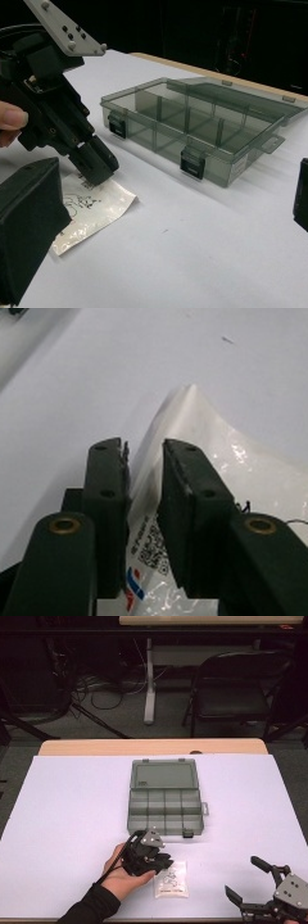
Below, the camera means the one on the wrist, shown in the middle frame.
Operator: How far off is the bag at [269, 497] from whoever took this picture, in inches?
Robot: 5.0in
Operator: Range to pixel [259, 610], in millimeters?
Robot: 57mm
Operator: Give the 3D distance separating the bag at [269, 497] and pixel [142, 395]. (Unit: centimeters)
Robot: 5.7cm
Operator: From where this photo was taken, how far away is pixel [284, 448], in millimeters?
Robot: 140mm
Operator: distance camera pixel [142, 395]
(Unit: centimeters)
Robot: 13.5cm
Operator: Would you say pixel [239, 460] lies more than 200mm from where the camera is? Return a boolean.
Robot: false
